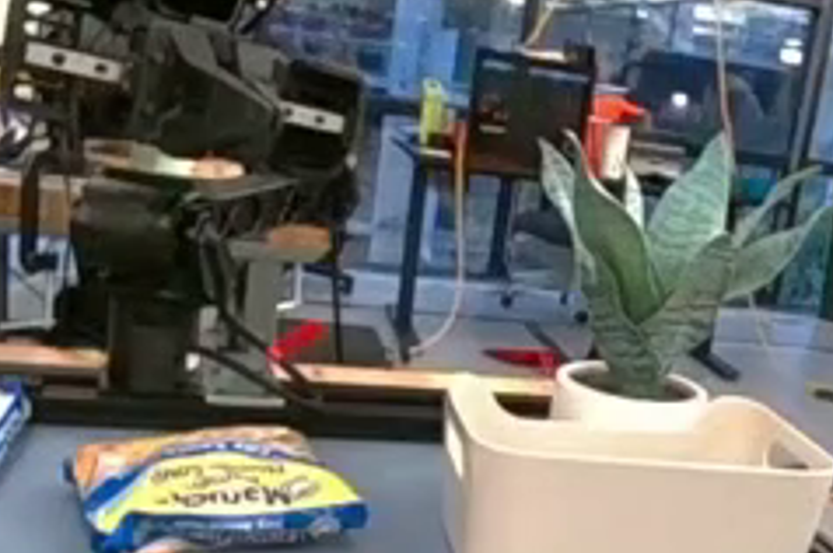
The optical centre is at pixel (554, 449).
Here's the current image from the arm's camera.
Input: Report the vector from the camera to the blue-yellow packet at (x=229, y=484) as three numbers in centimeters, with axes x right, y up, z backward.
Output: [-15.5, -2.0, -56.4]
